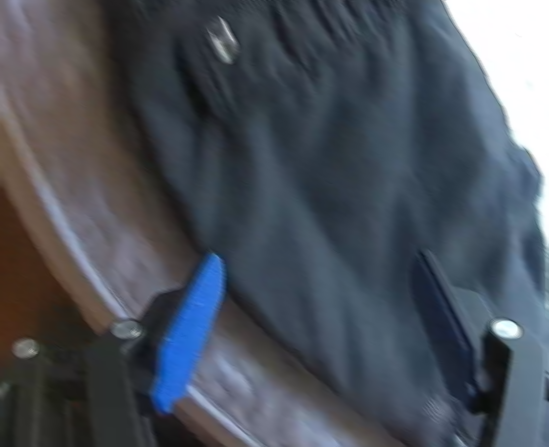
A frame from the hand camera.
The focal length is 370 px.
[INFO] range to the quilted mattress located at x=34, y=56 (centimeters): 13.9
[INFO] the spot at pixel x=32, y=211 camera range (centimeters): 14.3
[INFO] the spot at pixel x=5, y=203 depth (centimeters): 14.2
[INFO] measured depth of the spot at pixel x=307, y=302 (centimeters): 16.7
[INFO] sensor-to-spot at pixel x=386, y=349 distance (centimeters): 18.8
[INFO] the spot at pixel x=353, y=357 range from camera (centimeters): 17.9
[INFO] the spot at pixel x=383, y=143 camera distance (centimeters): 18.0
